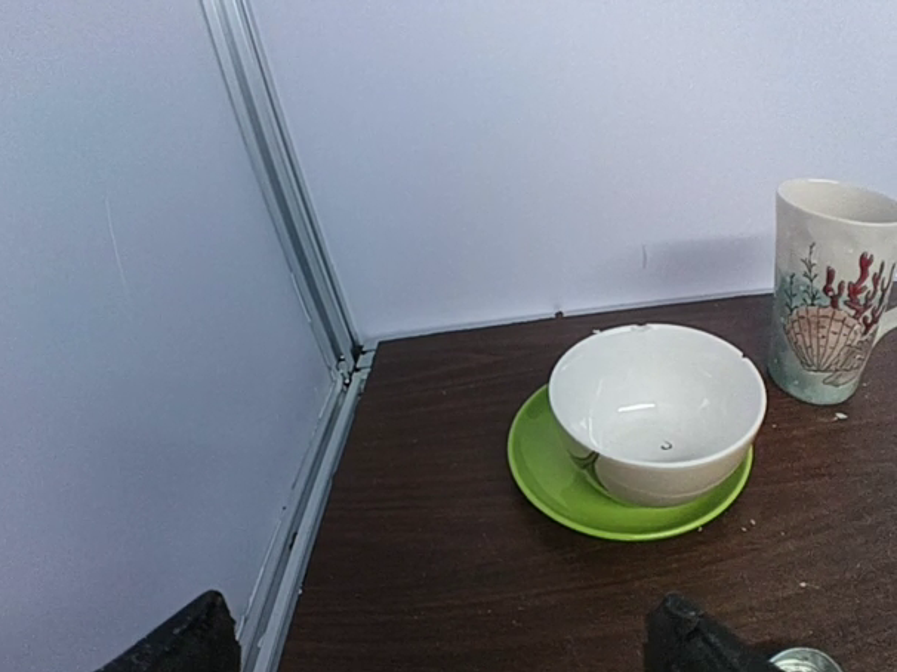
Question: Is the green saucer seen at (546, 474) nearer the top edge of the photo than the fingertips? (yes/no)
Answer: Yes.

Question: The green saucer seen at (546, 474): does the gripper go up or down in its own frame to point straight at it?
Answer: Down.

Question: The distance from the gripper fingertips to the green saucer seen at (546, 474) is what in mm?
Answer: 204 mm.

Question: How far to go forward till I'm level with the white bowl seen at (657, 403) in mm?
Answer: 192 mm.

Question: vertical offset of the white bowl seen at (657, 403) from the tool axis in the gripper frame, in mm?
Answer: 51 mm down.

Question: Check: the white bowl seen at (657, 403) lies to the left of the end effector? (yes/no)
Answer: No.

